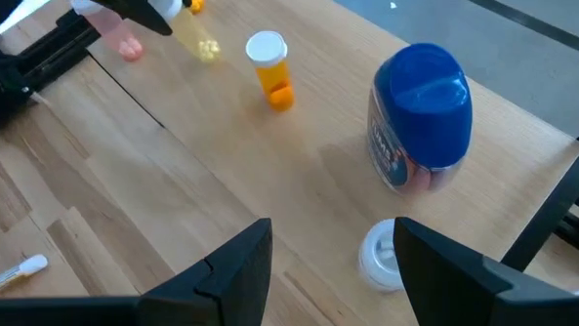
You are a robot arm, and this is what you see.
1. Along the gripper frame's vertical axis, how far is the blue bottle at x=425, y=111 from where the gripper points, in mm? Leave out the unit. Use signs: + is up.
33
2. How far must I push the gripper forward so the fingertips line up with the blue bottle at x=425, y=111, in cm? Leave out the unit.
5.1
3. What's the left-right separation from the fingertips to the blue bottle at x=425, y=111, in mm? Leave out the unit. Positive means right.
43
